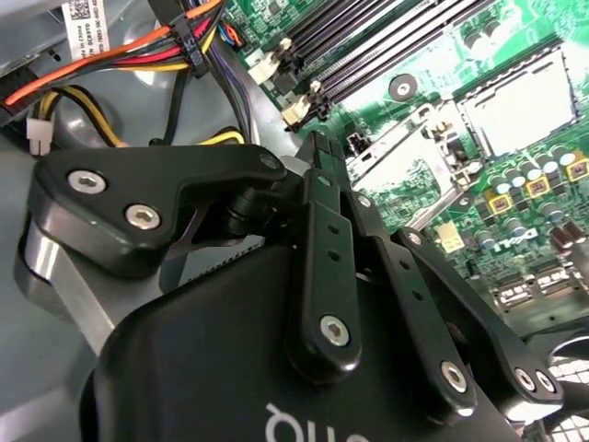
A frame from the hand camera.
Has the spot at [277, 116] got more than 400 millimetres of space between it and the camera? (yes/no)
No.
From the viewpoint of this shot, is the spot at [397, 270] under 200 millimetres away? (yes/no)
Yes.
quick check: the spot at [398, 200] or the spot at [352, 261] closer to cam?
The spot at [352, 261].
how much further is the spot at [368, 92] than the spot at [153, 198] from the cam
77 millimetres.
What's the depth of the spot at [385, 153] in this frame?
176 millimetres.
Please give distance of the spot at [277, 116] from the spot at [397, 270].
106 millimetres.
